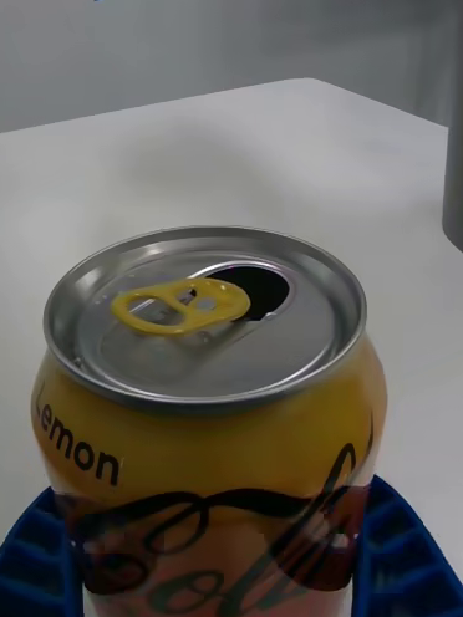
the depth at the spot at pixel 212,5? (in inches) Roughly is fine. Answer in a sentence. The spot at pixel 212,5 is at a depth of 51 inches.
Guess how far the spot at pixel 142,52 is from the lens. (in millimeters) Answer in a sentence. The camera is separated from the spot at pixel 142,52 by 1303 millimeters.
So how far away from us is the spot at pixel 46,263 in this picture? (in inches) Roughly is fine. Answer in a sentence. The z-distance from the camera to the spot at pixel 46,263 is 14 inches.
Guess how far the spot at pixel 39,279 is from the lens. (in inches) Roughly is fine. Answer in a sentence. The z-distance from the camera to the spot at pixel 39,279 is 13 inches.
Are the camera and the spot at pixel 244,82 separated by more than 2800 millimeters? no
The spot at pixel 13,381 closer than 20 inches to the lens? yes
